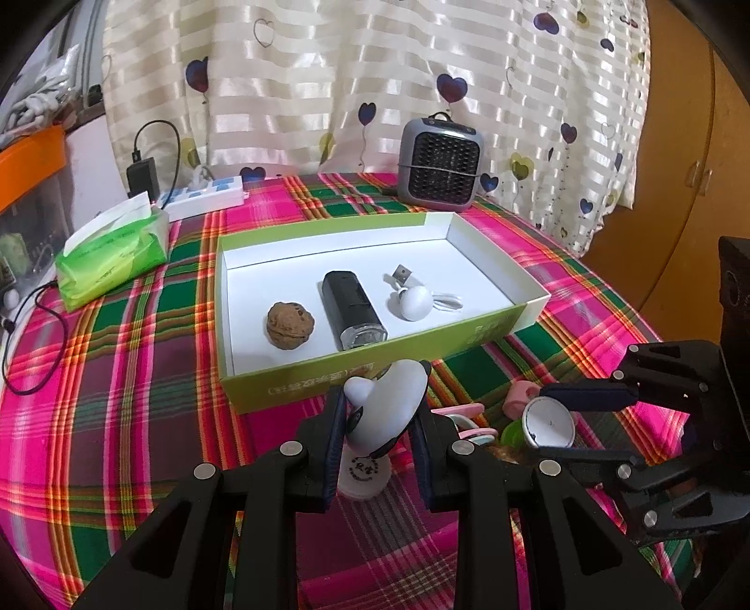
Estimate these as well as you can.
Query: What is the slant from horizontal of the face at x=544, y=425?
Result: 5°
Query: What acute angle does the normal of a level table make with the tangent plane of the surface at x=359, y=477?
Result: 86°
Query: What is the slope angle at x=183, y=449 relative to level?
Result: 0°
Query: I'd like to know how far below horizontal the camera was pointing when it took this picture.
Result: 40°
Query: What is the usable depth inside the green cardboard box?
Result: 3 cm
